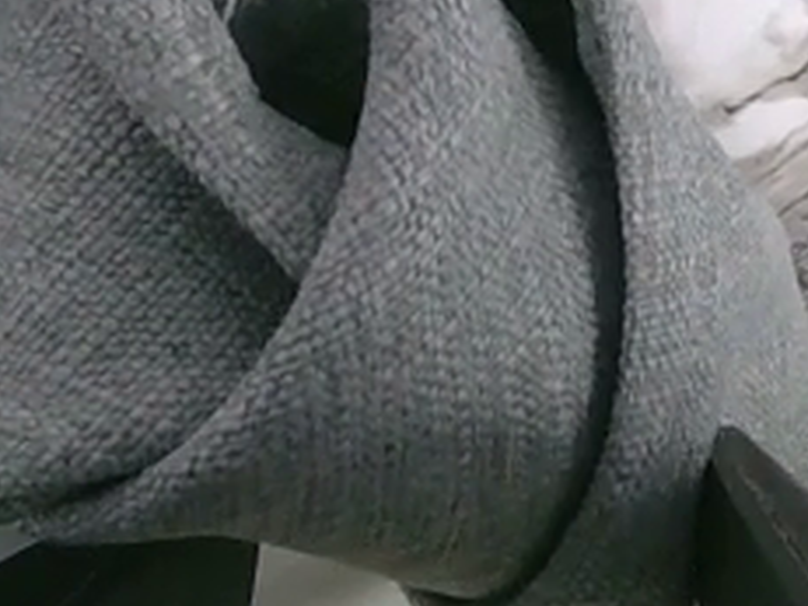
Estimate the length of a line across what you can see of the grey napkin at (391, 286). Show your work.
True size ≈ 6.3 cm
Endpoints: (99, 541), (659, 54)
Size in pixels = √((659 − 99)² + (541 − 54)²) = 742 px
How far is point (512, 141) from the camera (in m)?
0.110
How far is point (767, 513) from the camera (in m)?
0.113
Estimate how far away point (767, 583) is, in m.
0.100
